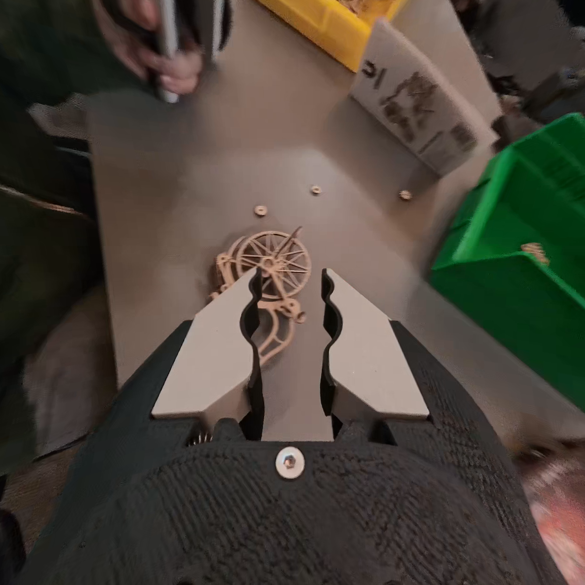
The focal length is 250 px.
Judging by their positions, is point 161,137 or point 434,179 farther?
point 434,179

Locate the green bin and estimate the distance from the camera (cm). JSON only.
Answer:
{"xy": [522, 253], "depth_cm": 17.9}

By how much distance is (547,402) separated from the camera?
0.277 meters

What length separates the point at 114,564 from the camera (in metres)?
0.038

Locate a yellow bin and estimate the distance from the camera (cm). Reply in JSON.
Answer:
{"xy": [319, 28], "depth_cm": 29.5}

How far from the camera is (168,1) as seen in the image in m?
0.142

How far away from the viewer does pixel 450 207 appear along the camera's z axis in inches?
12.45

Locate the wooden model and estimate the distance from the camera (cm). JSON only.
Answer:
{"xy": [272, 262], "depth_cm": 22.1}

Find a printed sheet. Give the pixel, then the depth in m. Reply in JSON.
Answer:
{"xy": [421, 101], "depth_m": 0.263}

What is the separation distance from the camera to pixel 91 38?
209mm

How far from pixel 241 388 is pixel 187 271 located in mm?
170

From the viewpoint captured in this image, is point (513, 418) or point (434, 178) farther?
point (434, 178)

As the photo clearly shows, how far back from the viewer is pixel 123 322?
192mm

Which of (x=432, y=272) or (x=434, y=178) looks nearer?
(x=432, y=272)

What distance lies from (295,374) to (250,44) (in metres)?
0.385

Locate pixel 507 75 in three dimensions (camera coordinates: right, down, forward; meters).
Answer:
(0.380, -0.384, 0.434)

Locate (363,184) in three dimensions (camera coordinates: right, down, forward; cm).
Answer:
(8.4, -12.8, 29.0)

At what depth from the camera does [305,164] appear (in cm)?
27.5

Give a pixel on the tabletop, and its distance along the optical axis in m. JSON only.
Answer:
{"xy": [189, 158], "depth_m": 0.241}

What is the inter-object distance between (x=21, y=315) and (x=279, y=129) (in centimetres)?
31.1

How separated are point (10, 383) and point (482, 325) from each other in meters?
0.503

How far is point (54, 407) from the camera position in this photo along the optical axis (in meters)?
0.268
